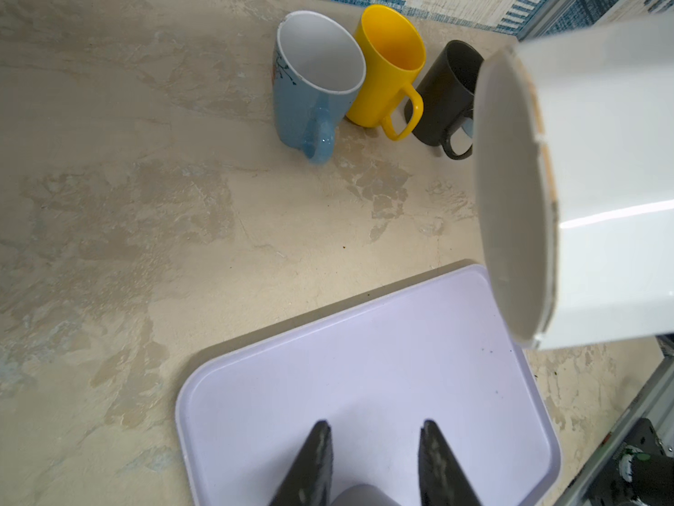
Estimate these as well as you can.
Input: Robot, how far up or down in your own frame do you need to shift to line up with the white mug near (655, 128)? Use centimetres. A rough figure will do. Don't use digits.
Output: Eight centimetres up
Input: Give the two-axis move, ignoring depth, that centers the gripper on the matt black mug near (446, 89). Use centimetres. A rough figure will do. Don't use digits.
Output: Eight centimetres to the right; ten centimetres up
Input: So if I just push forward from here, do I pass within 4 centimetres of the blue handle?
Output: Nope
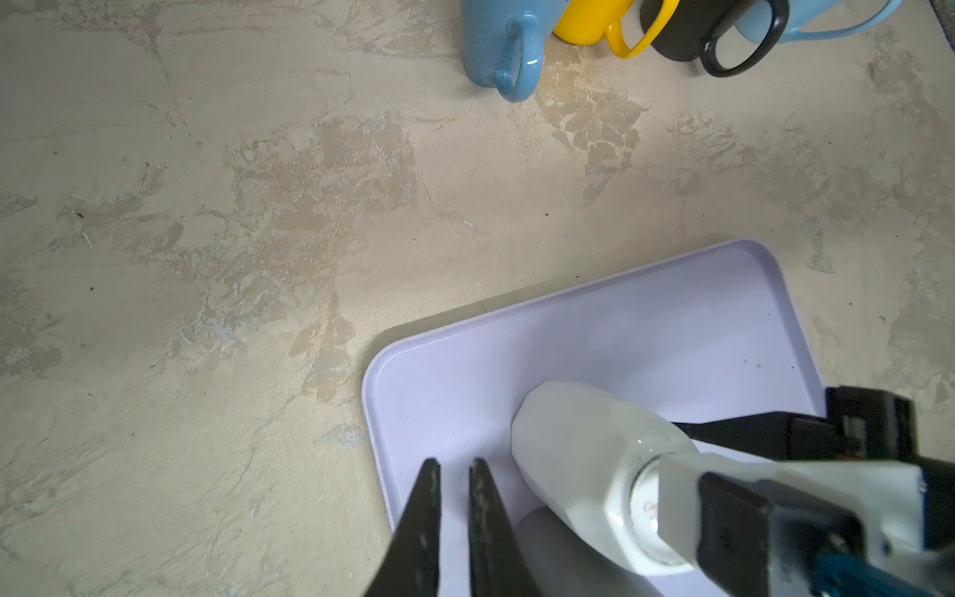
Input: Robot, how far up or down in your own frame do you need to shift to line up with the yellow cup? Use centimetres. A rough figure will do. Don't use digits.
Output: Fifteen centimetres up
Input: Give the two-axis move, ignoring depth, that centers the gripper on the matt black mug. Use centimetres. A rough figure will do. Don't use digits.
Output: Twenty-one centimetres to the right; fifteen centimetres up
